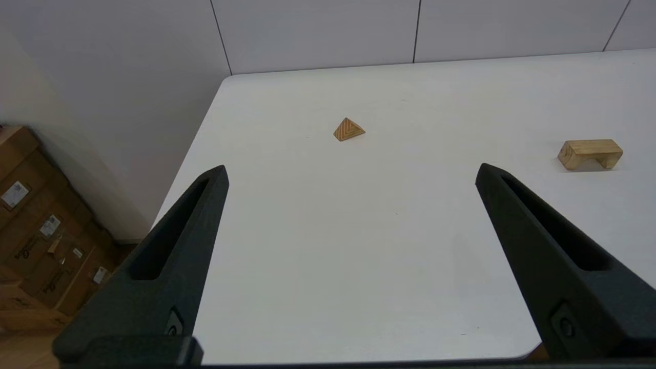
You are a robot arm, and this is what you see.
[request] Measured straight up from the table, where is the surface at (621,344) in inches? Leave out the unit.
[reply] 9.8
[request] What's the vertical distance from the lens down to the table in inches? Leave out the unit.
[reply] 12.5
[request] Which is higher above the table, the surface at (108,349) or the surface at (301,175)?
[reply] surface at (108,349)
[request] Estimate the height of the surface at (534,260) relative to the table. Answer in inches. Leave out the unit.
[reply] 9.4
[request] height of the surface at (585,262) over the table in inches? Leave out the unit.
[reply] 9.7
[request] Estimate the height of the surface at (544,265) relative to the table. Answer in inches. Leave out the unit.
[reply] 9.5
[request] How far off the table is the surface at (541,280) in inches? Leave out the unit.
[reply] 9.3
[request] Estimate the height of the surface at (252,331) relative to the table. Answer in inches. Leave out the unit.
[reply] 0.0
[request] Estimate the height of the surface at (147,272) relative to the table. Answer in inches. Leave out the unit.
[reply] 9.8
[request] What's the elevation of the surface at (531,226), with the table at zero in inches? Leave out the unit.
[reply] 9.6
